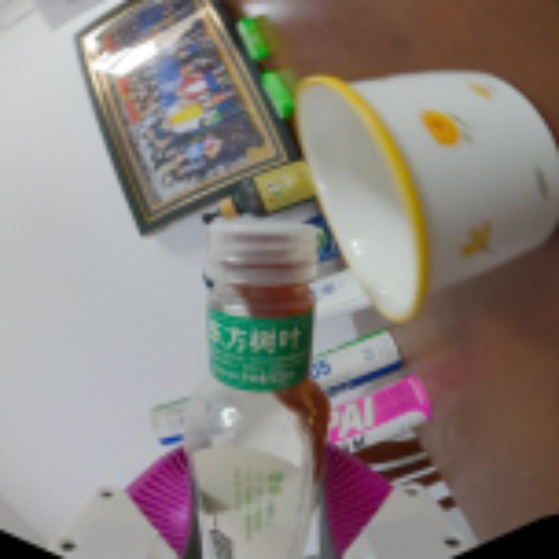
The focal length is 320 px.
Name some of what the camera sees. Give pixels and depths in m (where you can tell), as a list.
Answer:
- white cup (435, 174): 0.073 m
- small clear plastic bottle (259, 387)
- flat rectangular box (189, 112): 0.544 m

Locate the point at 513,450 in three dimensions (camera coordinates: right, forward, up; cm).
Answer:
(18.0, 16.4, -11.9)

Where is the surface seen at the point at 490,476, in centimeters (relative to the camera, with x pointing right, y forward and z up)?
(19.9, 20.0, -16.9)

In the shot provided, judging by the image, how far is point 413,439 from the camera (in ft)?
2.059

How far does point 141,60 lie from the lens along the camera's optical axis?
51.3 centimetres

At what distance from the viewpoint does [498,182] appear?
75mm

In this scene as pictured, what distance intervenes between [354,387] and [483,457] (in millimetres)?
236

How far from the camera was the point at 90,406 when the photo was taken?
705mm

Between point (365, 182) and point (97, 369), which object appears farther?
point (97, 369)

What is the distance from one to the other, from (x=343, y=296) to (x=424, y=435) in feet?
0.798

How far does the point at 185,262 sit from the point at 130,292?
0.147 meters

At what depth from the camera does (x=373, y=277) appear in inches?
5.69

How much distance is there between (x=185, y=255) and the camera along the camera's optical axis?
2.170 feet

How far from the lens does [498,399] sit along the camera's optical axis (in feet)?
0.607

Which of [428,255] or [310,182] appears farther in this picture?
[310,182]

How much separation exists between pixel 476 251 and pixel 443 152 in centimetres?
3.3

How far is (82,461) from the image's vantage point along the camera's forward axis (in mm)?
738

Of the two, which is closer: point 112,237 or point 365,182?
point 365,182
